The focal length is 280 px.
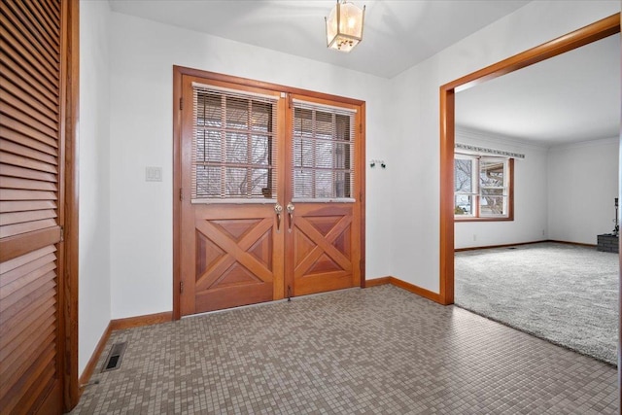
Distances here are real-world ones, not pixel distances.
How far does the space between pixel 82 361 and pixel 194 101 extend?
206 cm

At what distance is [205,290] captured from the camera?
2531 millimetres

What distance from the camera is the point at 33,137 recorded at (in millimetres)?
1055

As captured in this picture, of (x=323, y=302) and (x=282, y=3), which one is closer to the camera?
(x=282, y=3)

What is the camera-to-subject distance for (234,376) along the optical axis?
1632 mm

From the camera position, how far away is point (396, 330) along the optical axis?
2203mm

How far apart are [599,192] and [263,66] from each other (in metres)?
8.43

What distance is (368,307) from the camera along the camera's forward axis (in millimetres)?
2693

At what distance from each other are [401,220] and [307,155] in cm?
139

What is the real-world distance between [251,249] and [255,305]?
0.56 meters

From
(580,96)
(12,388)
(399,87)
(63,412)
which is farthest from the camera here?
(580,96)

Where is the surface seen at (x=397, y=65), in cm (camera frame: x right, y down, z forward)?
(100, -162, 316)

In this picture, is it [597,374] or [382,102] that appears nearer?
[597,374]

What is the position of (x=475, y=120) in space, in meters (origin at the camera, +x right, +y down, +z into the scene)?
(3.16, -1.68, 5.29)

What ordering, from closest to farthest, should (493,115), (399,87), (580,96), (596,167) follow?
(399,87), (580,96), (493,115), (596,167)

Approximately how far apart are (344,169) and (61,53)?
2.50 meters

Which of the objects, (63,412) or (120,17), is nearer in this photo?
(63,412)

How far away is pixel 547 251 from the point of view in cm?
606

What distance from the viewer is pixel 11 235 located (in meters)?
0.93

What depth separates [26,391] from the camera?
1030 millimetres

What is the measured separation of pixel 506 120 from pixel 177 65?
18.5 feet

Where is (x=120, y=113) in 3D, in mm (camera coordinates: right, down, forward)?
(-1550, -769, 2254)

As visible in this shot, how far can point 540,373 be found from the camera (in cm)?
166
